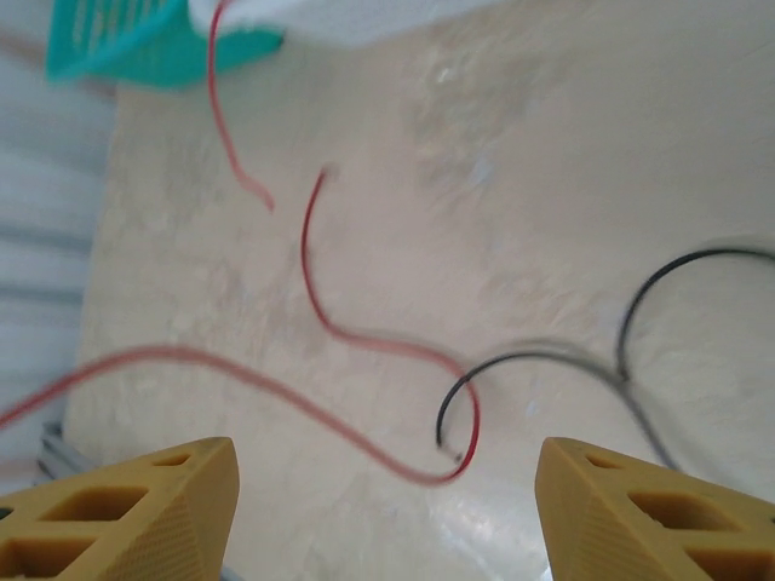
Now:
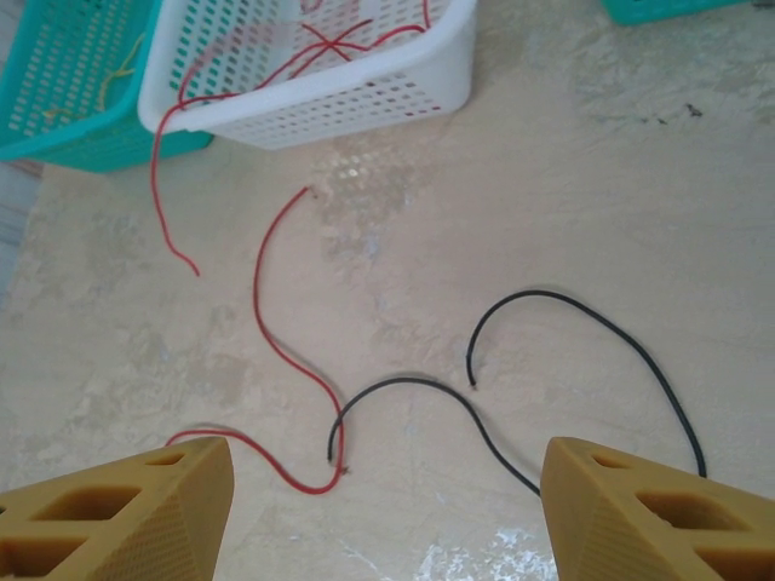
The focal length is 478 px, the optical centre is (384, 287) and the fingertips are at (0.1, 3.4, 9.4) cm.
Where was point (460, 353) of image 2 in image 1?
[605, 317]
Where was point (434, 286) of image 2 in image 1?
[569, 224]
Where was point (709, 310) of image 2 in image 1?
out of view
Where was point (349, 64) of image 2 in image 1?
out of view
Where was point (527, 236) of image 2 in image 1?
[717, 154]
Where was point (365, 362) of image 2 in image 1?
[472, 319]
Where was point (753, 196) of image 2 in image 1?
out of view
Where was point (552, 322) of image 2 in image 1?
[756, 283]
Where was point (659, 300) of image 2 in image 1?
out of view
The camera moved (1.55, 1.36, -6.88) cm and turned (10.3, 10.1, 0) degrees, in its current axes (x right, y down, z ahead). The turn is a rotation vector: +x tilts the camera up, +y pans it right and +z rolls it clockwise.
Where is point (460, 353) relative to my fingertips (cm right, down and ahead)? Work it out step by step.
Same point in image 1: (605, 317)
Lens distortion: small
Without the rotation = (605, 317) rotated by (-10.3, -10.1, 0) degrees = (514, 401)
Disparity in x = 514 - 460 = 54 px
Pixels from centre = 514 - 384 = 130 px
Depth = (focal length * move right - pixels from centre * move ahead) / disparity = (478 * 1.55 - 130 * (-6.88)) / 54 = (740.9 - (-894.4)) / 54 = 1635.3 / 54 = 30.3 cm
Right of the camera = (x - centre x) * depth / focal length = (460 - 384) * 30.3 / 478 = 4.8 cm
Down from the camera = (y - centre y) * depth / focal length = (353 - 287) * 30.3 / 478 = 4.2 cm
From the fingertips = (right, down, depth) - fingertips = (4.8, 4.2, 30.3) - (0.1, 3.4, 9.4) = (4.7, 0.8, 20.9) cm
Between the fingers? no
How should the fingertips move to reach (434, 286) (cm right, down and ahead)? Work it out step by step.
Same point in image 1: (569, 224)
Lens distortion: small
Without the rotation = (569, 224) rotated by (-10.3, -10.1, 0) degrees = (476, 311)
Disparity in x = 476 - 434 = 42 px
Pixels from centre = 476 - 384 = 92 px
Depth = (focal length * move right - pixels from centre * move ahead) / disparity = (478 * 1.55 - 92 * (-6.88)) / 42 = (740.9 - (-632.96)) / 42 = 1373.86 / 42 = 32.7 cm
Right of the camera = (x - centre x) * depth / focal length = (434 - 384) * 32.7 / 478 = 3.4 cm
Down from the camera = (y - centre y) * depth / focal length = (286 - 287) * 32.7 / 478 = -0.1 cm
From the fingertips = (right, down, depth) - fingertips = (3.4, -0.1, 32.7) - (0.1, 3.4, 9.4) = (3.3, -3.5, 23.3) cm
Between the fingers? no
